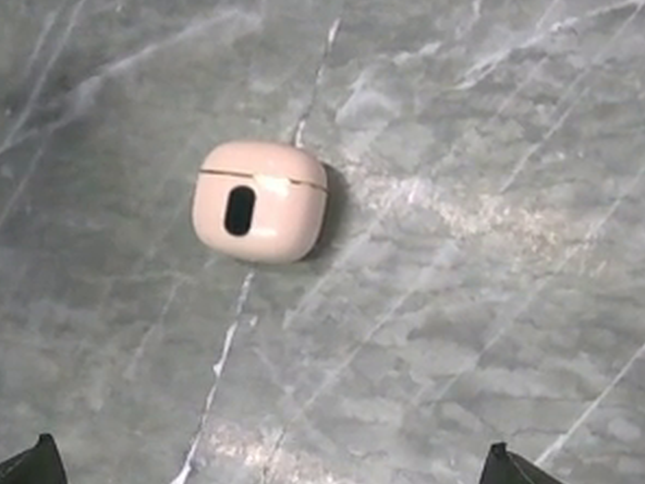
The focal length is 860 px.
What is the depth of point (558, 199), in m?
0.293
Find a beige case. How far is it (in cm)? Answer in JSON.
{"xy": [260, 199], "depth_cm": 31.7}
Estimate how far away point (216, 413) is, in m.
0.349
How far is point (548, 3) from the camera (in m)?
0.298
